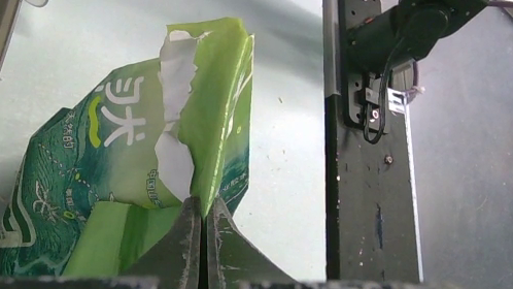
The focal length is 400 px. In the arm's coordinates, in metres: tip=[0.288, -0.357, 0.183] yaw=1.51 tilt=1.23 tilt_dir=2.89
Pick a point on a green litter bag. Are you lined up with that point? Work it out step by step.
Green litter bag: at (157, 136)
Spot straight below the gripper: (202, 197)
Error right in the picture ~ -0.015 m
Error up in the picture ~ 0.024 m
Picture right, in the arm's axes = (cos(yaw), sin(yaw)) = (cos(1.51), sin(1.51)) = (0.061, 0.998)
Picture up, in the arm's axes = (-sin(yaw), cos(yaw)) = (-0.998, 0.061)
Move = error right * picture right + error up * picture up = -0.015 * (0.061, 0.998) + 0.024 * (-0.998, 0.061) = (-0.025, -0.014) m
New position = tip + move = (0.288, -0.357) + (-0.025, -0.014) = (0.263, -0.371) m
Distance to move = sqrt((-0.025)**2 + (-0.014)**2) = 0.029 m
Lined up (within 0.02 m)? 0.029 >= 0.02, so no
